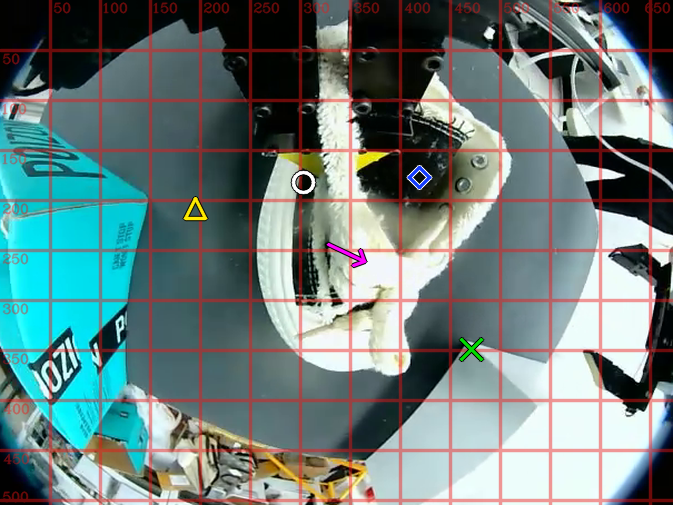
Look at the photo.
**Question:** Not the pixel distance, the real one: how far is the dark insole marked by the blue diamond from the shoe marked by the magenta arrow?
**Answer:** 56 mm

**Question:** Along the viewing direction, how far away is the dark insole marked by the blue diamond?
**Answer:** 111 mm

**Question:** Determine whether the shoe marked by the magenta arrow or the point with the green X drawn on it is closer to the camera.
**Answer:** the shoe marked by the magenta arrow

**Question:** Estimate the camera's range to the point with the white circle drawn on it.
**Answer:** 127 mm

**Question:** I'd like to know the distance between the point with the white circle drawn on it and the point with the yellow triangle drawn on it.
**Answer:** 121 mm

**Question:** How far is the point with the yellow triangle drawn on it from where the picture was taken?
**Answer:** 181 mm

